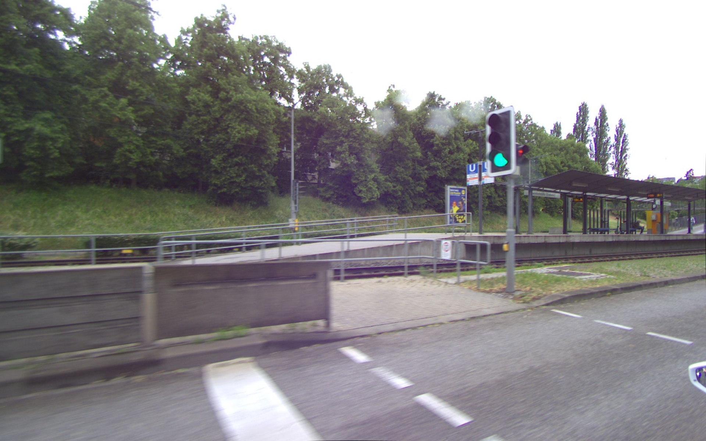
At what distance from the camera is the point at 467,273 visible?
9.49 meters

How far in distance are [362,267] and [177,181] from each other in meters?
31.4

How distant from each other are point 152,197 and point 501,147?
26.4 meters

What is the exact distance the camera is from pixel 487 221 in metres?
48.0

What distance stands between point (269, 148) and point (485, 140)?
25104 millimetres

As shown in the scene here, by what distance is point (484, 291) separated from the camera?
24.4 feet

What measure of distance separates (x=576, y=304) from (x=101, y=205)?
2740cm

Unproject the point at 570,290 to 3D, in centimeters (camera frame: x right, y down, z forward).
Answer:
(442, 132, 743)

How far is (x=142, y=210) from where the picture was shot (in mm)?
25169

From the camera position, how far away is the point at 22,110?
73.9 ft

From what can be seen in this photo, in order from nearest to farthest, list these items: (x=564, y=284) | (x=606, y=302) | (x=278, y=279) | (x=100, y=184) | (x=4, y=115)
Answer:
(x=278, y=279) → (x=606, y=302) → (x=564, y=284) → (x=4, y=115) → (x=100, y=184)

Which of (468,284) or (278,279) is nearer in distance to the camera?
(278,279)

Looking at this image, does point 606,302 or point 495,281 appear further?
point 495,281

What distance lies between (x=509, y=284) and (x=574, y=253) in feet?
50.1

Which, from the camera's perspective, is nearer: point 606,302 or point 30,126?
point 606,302

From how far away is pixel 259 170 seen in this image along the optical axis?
30.5 metres

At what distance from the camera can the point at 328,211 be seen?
3447cm

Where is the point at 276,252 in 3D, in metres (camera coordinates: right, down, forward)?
(-2.63, 0.94, 12.03)

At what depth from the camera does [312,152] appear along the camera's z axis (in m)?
43.5

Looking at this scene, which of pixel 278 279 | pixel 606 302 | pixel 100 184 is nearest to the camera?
pixel 278 279

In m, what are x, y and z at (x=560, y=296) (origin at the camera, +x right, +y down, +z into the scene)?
(3.96, 1.36, 7.00)

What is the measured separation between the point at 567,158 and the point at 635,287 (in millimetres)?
68465

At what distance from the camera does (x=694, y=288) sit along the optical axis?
8830 millimetres
